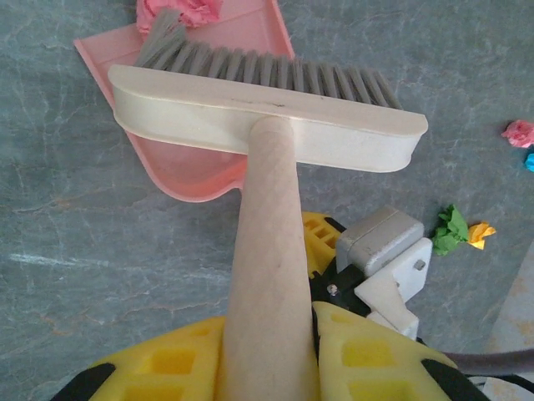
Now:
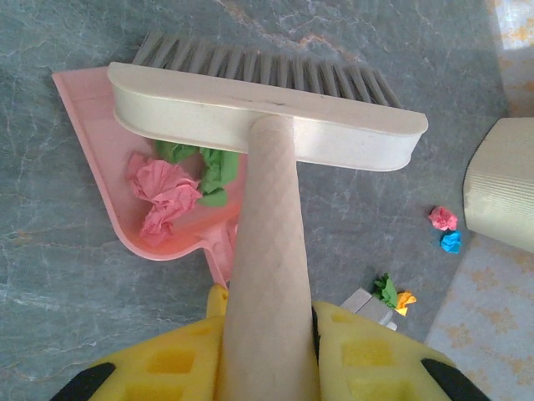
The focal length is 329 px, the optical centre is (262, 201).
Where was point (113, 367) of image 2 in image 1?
on the gripper
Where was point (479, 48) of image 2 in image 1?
out of view
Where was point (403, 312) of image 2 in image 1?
[480, 246]
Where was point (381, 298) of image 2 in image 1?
[448, 232]
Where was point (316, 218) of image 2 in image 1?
hidden
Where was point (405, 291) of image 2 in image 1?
[481, 222]
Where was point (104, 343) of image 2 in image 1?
[156, 292]
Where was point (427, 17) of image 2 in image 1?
out of view
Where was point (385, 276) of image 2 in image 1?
[450, 207]
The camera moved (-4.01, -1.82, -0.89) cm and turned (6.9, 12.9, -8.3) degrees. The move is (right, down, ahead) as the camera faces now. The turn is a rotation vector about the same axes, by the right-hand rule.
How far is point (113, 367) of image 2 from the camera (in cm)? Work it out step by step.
In image 1: it moves with the camera, so can't triangulate
Depth by eye: about 7.0 cm
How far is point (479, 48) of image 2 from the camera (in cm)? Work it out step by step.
In image 1: out of view, so can't triangulate
Depth by eye: about 50.9 cm
